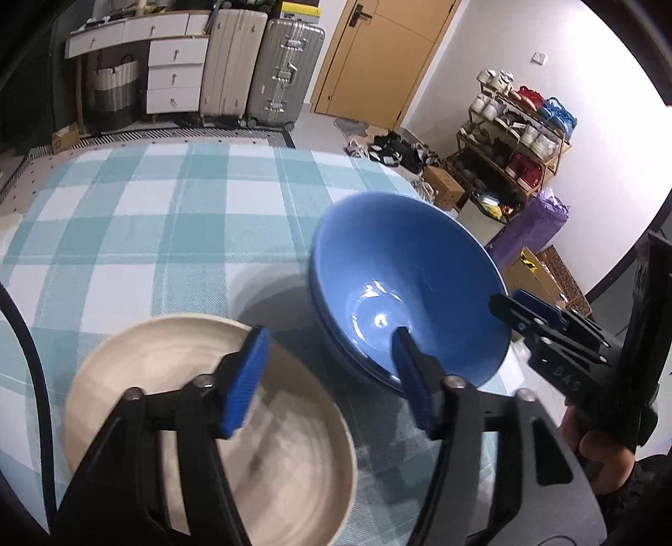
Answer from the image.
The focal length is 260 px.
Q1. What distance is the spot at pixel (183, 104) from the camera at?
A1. Roughly 120.2 centimetres from the viewpoint.

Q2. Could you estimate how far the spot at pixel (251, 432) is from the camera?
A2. I'd say 15.3 centimetres.

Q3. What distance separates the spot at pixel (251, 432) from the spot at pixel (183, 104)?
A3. My estimate is 179.7 centimetres.

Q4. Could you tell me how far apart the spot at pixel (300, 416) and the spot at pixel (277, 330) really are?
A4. Best guess: 8.4 centimetres.

